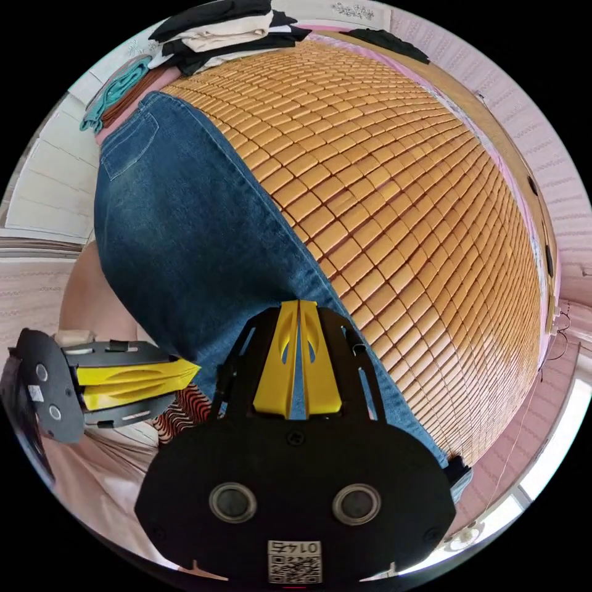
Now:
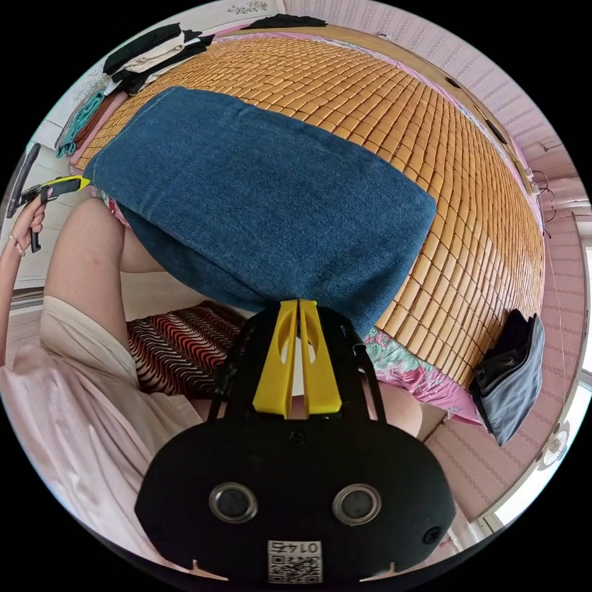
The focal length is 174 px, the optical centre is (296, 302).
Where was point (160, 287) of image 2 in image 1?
hidden
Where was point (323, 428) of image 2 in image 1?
on the gripper
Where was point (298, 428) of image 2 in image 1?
on the gripper
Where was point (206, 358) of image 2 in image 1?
hidden
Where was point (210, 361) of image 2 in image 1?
hidden
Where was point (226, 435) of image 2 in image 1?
on the gripper
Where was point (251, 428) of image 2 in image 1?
on the gripper
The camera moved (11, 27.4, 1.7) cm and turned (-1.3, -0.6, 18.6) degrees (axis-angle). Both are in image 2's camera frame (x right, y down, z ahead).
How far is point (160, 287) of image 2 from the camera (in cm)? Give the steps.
Match in image 1: hidden, so can't triangulate
Depth: about 77.5 cm
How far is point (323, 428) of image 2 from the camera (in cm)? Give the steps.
Match in image 1: it moves with the camera, so can't triangulate
Depth: about 4.6 cm
